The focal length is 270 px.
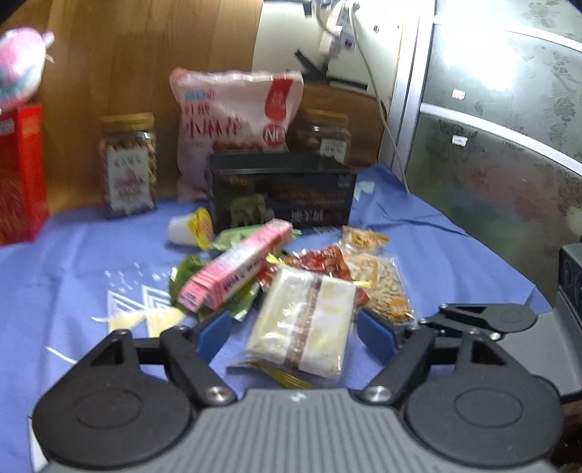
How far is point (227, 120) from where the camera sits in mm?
393

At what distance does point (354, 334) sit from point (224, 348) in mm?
108

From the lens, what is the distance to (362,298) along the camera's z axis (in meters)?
0.24

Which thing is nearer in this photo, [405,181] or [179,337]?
[179,337]

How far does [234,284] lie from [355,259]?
134 millimetres

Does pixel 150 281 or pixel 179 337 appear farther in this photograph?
pixel 150 281

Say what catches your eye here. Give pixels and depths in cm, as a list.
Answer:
- red wrapper (320,262): 25.6 cm
- small white cup (186,231): 28.6 cm
- black box (282,194): 34.5 cm
- pink UHA box (236,271): 21.4 cm

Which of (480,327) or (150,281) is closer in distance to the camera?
(480,327)

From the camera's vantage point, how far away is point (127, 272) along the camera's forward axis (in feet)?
0.78

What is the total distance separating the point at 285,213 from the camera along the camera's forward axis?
362mm

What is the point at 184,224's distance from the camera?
0.28 meters

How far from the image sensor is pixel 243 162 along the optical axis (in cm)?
36.1

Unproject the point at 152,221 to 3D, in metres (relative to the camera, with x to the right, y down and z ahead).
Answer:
(-0.212, -0.041, 0.354)

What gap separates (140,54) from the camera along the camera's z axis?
306mm

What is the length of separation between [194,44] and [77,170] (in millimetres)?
299

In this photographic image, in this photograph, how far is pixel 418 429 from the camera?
44 mm

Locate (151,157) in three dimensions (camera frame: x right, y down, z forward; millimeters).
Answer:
(-221, -139, 348)

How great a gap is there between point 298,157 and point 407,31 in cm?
54.7
